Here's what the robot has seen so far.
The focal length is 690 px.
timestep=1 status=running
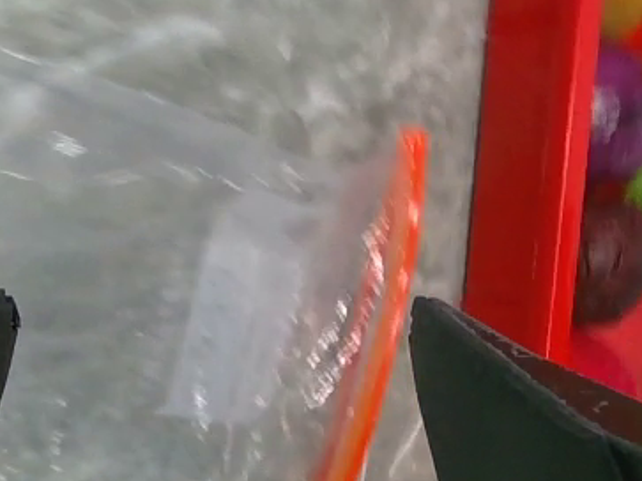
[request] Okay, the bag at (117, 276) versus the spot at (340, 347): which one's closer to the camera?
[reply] bag at (117, 276)
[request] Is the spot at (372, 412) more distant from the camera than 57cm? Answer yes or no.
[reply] No
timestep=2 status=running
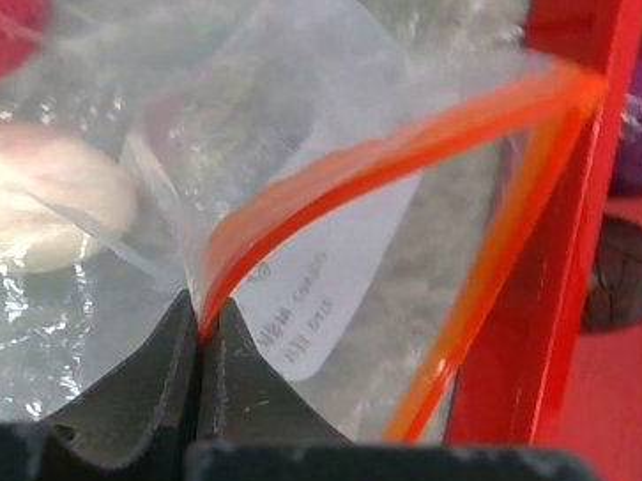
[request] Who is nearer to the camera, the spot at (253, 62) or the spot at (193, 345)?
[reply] spot at (193, 345)
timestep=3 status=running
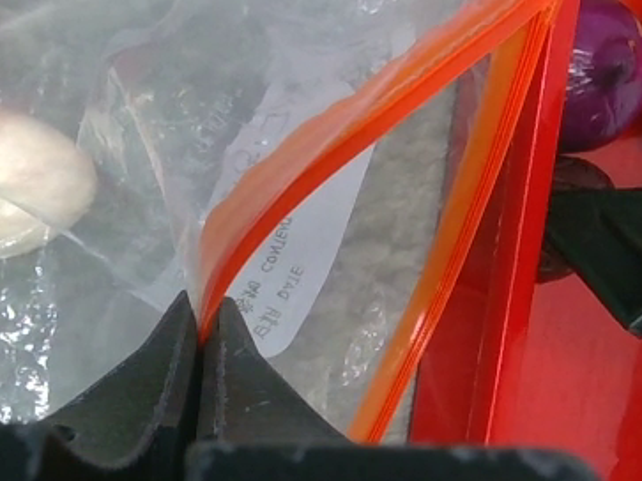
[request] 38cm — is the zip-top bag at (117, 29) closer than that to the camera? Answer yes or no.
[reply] Yes
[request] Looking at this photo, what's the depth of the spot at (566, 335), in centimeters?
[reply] 42.2
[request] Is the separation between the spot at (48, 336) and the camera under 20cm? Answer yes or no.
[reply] No
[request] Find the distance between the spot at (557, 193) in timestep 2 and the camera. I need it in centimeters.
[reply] 31.3
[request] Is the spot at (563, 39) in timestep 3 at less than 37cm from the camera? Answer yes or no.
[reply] Yes
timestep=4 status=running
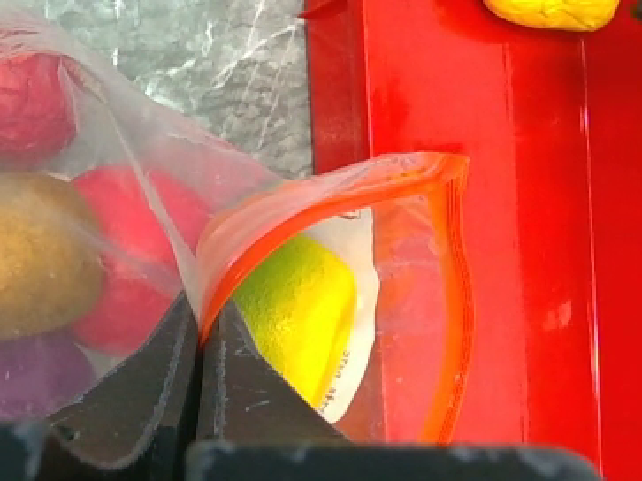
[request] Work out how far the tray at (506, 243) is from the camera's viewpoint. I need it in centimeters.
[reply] 50.8
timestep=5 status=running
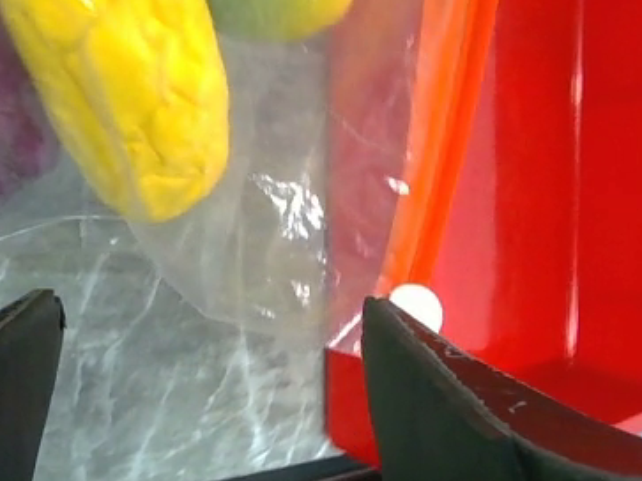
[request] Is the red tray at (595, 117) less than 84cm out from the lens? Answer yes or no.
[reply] Yes
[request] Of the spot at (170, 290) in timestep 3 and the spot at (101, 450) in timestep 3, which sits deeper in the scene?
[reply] spot at (170, 290) in timestep 3
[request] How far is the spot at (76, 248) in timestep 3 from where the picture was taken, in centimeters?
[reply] 28.4
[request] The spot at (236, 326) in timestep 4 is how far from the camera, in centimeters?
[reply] 12.1
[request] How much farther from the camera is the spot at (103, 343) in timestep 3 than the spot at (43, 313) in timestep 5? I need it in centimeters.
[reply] 16.8
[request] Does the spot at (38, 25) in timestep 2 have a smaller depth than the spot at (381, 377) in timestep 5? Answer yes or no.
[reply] No
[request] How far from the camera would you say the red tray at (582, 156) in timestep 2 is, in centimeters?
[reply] 29.5
